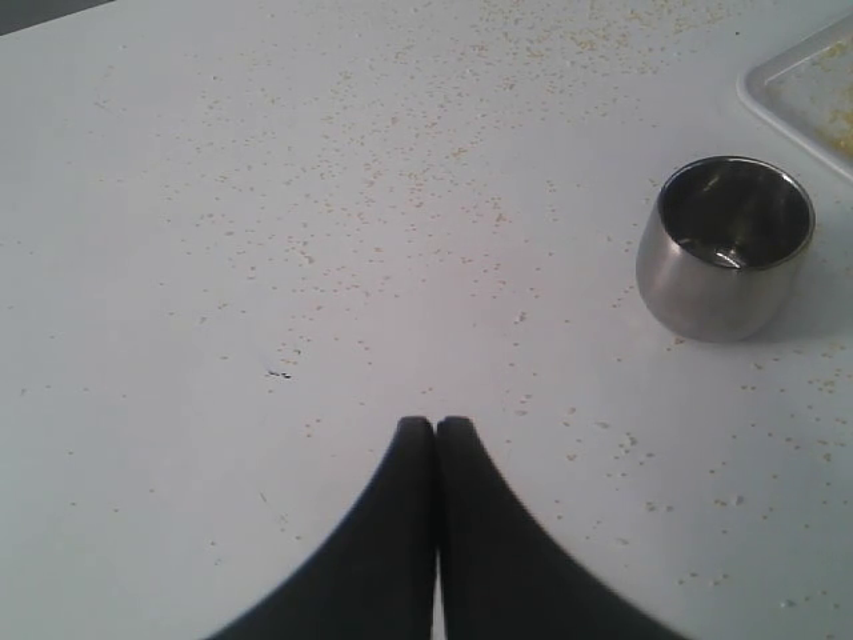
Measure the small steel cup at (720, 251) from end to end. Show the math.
Real span ≈ 9.0 cm
Edges: (687, 336), (757, 160)
Span in the image = sqrt((757 - 687)^2 + (336 - 160)^2) = 189 px
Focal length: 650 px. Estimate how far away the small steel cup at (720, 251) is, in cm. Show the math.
Depth = focal length * real span / span in the image = 650 * 9.0 / 189 = 31.0 cm
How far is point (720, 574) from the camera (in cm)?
28.8
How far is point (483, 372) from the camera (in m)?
0.356
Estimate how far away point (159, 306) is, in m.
0.411
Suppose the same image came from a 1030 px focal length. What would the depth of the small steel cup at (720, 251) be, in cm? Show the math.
Depth = focal length * real span / span in the image = 1030 * 9.0 / 189 = 49.0 cm
